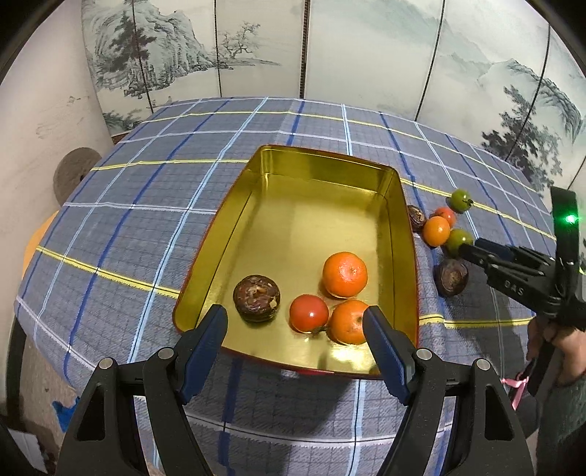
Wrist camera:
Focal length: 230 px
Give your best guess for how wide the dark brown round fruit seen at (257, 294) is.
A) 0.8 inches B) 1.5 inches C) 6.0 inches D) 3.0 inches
B
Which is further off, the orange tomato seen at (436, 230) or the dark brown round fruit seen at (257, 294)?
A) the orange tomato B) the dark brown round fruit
A
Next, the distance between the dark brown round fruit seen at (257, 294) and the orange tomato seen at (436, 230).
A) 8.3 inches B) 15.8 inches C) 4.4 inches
A
